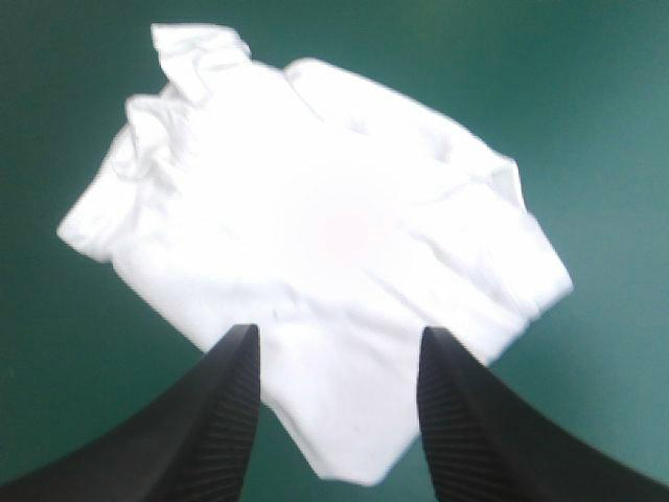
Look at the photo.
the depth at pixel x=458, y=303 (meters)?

The camera is 0.275 m from pixel x=458, y=303.

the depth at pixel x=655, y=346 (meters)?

The camera is 0.240 m from pixel x=655, y=346.

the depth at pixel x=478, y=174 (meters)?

The camera is 0.285 m from pixel x=478, y=174.

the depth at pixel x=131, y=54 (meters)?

The camera is 0.373 m from pixel x=131, y=54.

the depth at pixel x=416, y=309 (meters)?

The camera is 0.279 m from pixel x=416, y=309.

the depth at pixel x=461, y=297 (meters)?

The camera is 0.275 m from pixel x=461, y=297.

